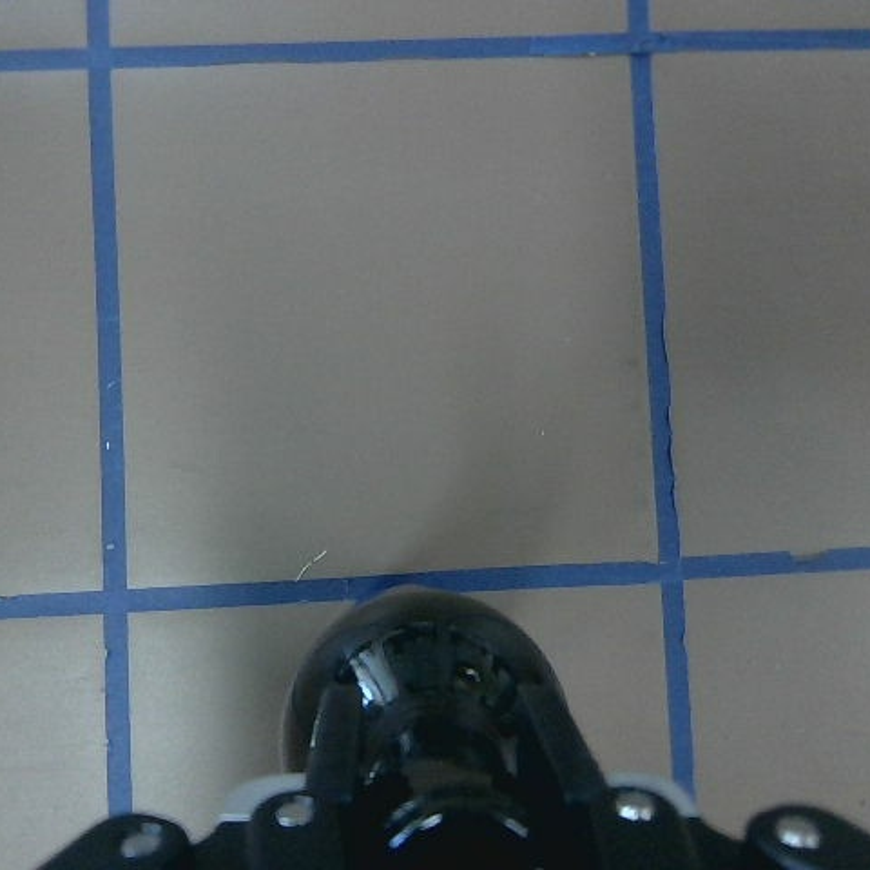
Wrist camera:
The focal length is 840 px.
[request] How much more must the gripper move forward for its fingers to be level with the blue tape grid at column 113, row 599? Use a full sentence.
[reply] The forward offset of the blue tape grid at column 113, row 599 from the gripper's fingertips along the tool axis is 19.8 cm.
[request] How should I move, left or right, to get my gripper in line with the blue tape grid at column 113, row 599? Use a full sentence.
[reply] With the gripper as reference, the blue tape grid at column 113, row 599 sits to the left.
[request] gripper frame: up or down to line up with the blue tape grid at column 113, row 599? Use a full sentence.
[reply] For pointing at the blue tape grid at column 113, row 599, the required vertical shift in the end effector's frame is down.
